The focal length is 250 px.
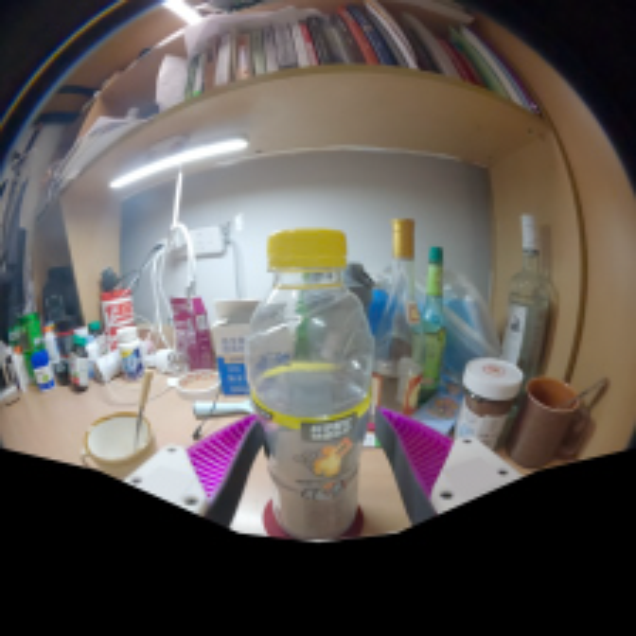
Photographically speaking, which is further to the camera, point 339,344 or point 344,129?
point 344,129

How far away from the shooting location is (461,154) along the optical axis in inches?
14.23

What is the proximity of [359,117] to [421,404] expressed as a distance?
465mm

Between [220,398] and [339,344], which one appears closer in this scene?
[339,344]

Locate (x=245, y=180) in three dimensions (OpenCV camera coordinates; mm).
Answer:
(-200, -368, 577)

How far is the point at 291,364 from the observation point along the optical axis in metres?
0.11

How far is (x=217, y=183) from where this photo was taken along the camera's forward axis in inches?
22.98

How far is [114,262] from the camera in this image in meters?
0.62

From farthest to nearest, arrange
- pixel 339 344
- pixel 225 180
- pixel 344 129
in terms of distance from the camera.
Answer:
pixel 225 180, pixel 344 129, pixel 339 344

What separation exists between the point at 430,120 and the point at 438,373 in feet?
1.35

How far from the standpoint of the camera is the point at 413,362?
309 millimetres

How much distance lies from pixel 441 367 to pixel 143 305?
2.801 feet

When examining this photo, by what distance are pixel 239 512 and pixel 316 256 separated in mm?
243

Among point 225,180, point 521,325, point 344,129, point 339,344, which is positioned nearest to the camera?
point 339,344

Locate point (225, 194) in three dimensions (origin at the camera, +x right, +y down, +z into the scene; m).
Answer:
(-0.258, -0.336, 0.590)

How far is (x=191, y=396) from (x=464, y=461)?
43.4cm

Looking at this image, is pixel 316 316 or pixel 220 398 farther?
pixel 220 398

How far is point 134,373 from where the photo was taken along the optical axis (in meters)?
0.41

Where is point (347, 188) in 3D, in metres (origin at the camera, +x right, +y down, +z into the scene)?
(0.070, -0.319, 0.559)

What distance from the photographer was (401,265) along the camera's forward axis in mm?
300

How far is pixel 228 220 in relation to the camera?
606 mm

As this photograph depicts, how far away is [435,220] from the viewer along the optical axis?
54.6cm

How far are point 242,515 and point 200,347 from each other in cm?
37.0
